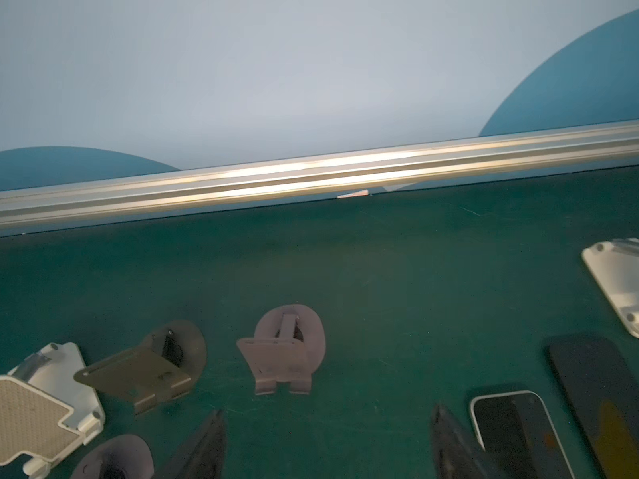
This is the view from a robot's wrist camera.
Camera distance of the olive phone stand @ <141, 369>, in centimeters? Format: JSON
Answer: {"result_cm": 22.9}
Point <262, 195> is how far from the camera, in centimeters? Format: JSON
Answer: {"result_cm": 32.4}
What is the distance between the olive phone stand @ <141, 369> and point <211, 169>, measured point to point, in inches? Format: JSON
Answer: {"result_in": 8.0}
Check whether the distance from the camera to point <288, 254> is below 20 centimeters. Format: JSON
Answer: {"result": false}
